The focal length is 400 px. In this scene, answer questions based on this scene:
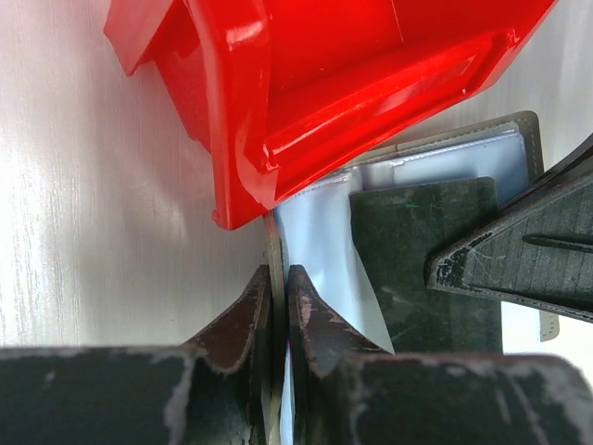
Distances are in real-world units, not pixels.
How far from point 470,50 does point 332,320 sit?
0.324 ft

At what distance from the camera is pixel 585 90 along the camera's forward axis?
0.235m

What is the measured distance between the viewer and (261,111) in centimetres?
7.5

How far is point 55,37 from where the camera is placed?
0.363ft

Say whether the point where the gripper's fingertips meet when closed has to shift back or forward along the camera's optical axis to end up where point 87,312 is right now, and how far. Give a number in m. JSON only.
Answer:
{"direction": "back", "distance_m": 0.026}

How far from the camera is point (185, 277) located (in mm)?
137

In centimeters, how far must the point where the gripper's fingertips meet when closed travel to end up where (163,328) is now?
4.5

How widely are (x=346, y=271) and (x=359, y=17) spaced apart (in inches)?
3.94

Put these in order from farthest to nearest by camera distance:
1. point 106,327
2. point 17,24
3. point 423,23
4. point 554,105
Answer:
point 554,105, point 423,23, point 106,327, point 17,24

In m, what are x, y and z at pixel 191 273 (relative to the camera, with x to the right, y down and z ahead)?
(-0.036, 0.018, 0.138)

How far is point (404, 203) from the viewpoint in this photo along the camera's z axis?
6.18 inches

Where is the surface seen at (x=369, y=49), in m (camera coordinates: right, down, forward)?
(0.029, -0.069, 0.160)

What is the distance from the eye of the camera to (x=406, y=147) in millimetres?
166

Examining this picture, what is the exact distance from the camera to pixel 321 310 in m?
0.098

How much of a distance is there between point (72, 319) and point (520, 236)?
151mm

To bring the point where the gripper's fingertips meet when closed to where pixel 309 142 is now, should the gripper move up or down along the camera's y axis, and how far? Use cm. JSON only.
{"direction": "up", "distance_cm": 4.0}

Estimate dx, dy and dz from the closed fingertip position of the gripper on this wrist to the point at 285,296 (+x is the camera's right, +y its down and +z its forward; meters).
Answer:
(0.003, 0.002, -0.037)

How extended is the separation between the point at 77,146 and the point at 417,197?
119mm

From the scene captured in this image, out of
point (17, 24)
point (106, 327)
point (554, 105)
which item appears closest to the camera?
point (17, 24)

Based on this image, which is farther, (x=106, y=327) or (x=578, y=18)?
(x=578, y=18)

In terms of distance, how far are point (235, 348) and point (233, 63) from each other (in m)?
0.050

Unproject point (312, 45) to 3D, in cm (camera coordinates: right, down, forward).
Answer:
(0.6, -6.6, 14.8)

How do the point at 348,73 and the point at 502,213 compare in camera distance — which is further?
the point at 502,213

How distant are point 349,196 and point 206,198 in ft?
0.188

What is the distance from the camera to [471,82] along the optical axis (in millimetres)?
145

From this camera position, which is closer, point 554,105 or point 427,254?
point 427,254

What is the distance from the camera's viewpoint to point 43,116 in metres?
0.112
